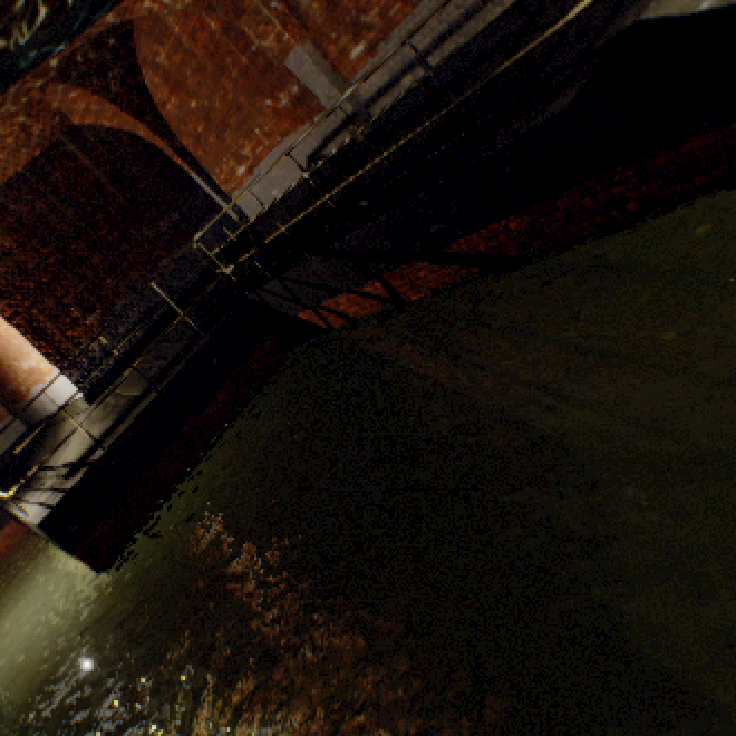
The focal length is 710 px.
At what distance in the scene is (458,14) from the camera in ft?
29.1

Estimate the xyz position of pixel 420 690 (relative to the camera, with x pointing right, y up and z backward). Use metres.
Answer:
(0.62, -4.41, -10.08)

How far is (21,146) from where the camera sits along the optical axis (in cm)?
1180

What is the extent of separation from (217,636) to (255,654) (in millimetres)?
724

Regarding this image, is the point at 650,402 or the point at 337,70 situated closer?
the point at 650,402

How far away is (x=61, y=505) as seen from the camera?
32.5 feet

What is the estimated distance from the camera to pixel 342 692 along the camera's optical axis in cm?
1068

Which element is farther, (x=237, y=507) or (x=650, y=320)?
(x=237, y=507)

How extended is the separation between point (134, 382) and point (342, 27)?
6.73m

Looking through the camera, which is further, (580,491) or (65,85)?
(65,85)

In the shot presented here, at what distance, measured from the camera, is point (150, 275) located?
13475mm

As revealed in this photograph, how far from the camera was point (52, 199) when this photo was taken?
12.6 metres

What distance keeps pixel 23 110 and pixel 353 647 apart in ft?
33.2

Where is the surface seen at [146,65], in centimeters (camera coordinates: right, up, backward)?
(-417, 563, -1270)

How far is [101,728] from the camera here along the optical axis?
15468mm

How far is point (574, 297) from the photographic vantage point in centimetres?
804

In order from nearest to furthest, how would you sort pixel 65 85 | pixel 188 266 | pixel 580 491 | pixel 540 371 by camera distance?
pixel 540 371
pixel 580 491
pixel 65 85
pixel 188 266

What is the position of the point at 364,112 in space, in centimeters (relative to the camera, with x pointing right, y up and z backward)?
(-14, 378, -1070)

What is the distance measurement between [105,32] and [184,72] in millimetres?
1491

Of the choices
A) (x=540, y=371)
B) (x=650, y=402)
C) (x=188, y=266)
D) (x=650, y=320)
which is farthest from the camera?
(x=188, y=266)

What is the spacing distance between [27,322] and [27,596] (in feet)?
32.5

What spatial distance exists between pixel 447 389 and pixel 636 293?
3705 mm

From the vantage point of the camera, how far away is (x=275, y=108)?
11.7m
